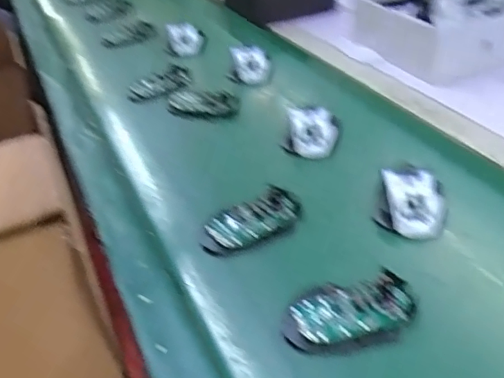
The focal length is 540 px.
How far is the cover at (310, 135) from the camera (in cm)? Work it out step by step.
Opposite edges: (287, 133), (339, 133)
Real size ≈ 6.8 cm
Size in the image = 339 − 287 = 52 px
Distance from the camera = focal length × real size ÷ size in the image = 540 × 6.8 ÷ 52 = 70.6 cm
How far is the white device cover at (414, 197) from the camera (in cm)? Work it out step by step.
Opposite edges: (408, 164), (408, 239)
Real size ≈ 7.9 cm
Size in the image = 239 − 164 = 75 px
Distance from the camera = focal length × real size ÷ size in the image = 540 × 7.9 ÷ 75 = 56.9 cm
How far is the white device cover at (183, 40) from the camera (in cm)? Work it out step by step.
Opposite edges: (167, 39), (205, 39)
Real size ≈ 7.4 cm
Size in the image = 205 − 167 = 38 px
Distance from the camera = focal length × real size ÷ size in the image = 540 × 7.4 ÷ 38 = 105.2 cm
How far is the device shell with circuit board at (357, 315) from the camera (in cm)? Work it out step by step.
Opposite edges: (282, 334), (413, 297)
Real size ≈ 11.8 cm
Size in the image = √((413 − 282)² + (334 − 297)²) = 136 px
Distance from the camera = focal length × real size ÷ size in the image = 540 × 11.8 ÷ 136 = 46.9 cm
